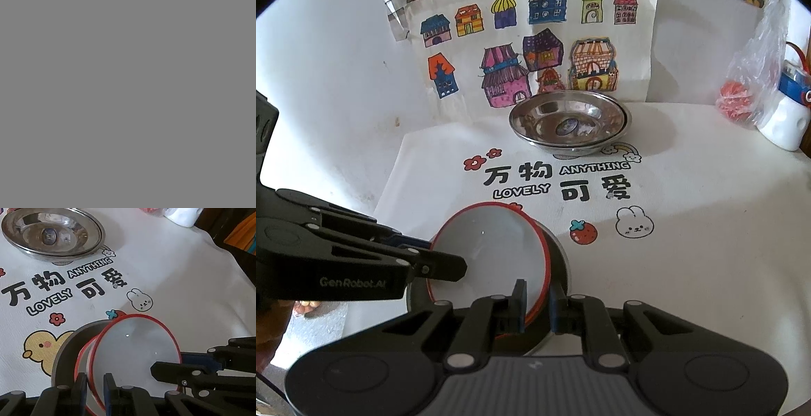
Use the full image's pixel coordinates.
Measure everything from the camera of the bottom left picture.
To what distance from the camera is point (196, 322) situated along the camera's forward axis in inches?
13.21

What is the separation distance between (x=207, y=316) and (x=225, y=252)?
324 millimetres

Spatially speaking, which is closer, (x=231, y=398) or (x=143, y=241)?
(x=231, y=398)

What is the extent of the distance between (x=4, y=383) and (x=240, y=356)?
21.9 centimetres

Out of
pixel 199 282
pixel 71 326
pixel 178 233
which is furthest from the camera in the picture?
pixel 178 233

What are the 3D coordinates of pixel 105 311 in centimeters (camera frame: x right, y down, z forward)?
(-3.0, -0.1, 27.4)

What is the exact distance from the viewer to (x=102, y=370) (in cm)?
15.2

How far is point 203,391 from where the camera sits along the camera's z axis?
0.409 ft

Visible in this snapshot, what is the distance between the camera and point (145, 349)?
0.588ft

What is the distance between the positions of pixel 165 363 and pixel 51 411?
0.12 m

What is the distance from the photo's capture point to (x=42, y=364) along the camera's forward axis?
0.20m

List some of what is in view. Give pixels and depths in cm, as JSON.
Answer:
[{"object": "red-rimmed plate", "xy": [135, 356], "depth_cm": 17.5}, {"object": "dark bowl", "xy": [67, 351], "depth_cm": 16.6}]

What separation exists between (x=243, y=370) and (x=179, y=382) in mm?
62

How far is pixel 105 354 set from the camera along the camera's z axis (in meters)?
0.16

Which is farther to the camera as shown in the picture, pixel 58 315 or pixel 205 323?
pixel 205 323

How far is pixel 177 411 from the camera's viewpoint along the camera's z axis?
7.6 centimetres

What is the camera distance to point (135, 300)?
308 mm

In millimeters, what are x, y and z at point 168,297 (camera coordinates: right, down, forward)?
(66, -24, 343)
